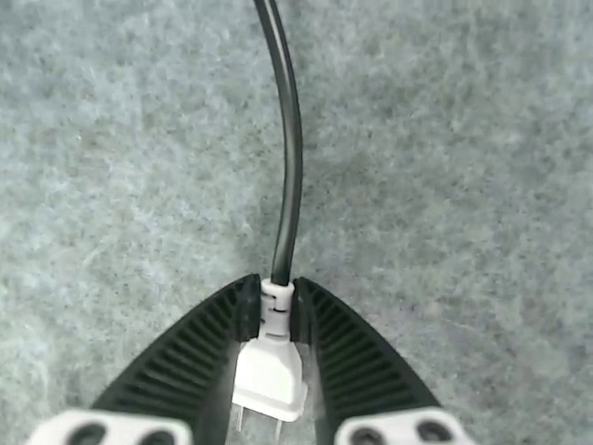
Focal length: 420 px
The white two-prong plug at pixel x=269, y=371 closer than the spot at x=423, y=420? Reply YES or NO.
NO
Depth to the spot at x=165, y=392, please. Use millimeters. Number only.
81
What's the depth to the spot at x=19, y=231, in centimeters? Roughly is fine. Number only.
13
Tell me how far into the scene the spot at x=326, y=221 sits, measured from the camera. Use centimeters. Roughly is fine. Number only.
12
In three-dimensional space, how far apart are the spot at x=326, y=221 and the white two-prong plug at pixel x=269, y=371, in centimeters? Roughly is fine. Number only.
5
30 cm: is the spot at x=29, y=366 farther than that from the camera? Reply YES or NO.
NO
